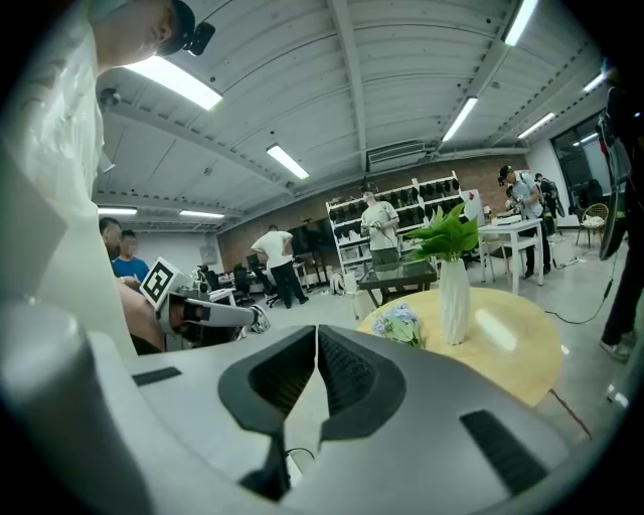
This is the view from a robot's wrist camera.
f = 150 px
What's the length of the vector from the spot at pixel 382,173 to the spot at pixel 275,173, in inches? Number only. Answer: 103.3
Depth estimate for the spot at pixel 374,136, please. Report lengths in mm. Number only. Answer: 2426
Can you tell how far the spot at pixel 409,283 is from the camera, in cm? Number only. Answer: 105.0
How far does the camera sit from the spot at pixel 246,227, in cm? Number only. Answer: 472.2
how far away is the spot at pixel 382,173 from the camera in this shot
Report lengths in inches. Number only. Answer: 136.2
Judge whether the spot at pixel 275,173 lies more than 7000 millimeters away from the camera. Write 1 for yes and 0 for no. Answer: 0
